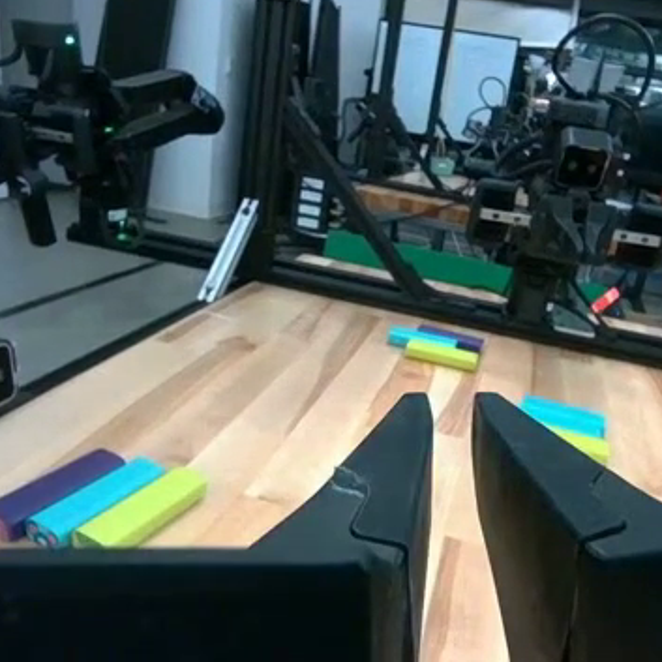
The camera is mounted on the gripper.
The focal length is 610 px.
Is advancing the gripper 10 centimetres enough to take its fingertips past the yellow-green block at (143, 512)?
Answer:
no
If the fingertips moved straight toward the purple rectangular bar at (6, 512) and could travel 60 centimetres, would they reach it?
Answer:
yes
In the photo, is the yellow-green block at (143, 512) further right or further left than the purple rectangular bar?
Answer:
right
